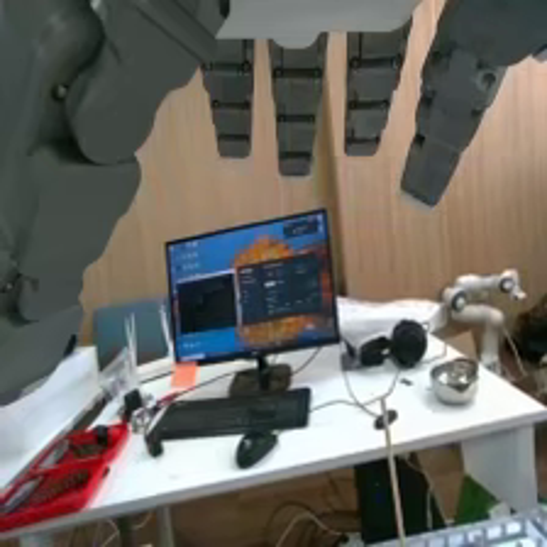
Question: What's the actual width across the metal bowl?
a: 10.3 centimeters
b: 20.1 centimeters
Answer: a: 10.3 centimeters

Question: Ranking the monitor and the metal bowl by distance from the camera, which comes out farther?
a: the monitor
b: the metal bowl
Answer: a: the monitor

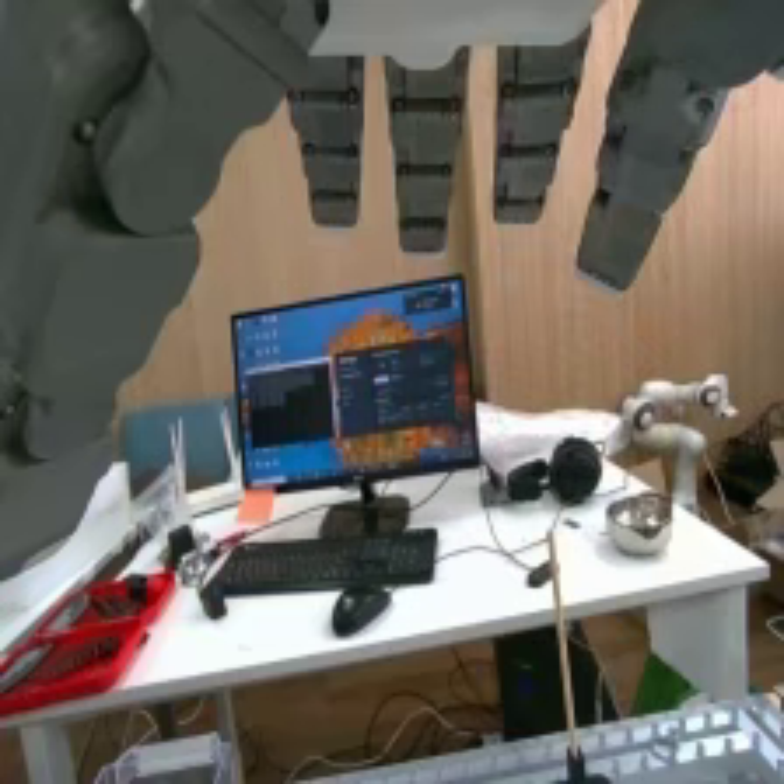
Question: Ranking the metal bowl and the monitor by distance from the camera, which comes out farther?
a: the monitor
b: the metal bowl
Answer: a: the monitor

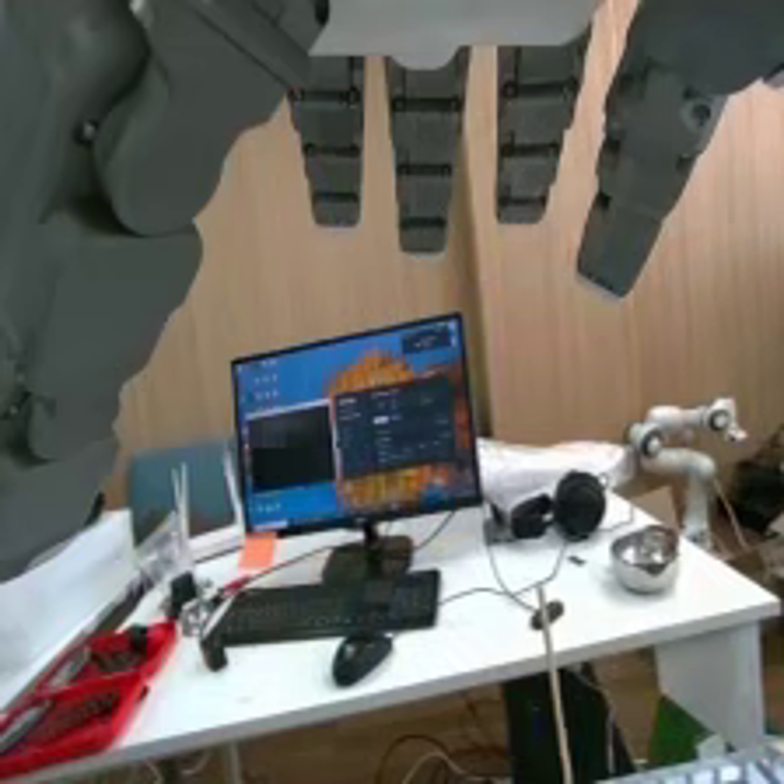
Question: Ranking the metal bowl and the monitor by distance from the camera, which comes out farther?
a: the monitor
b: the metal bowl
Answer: a: the monitor

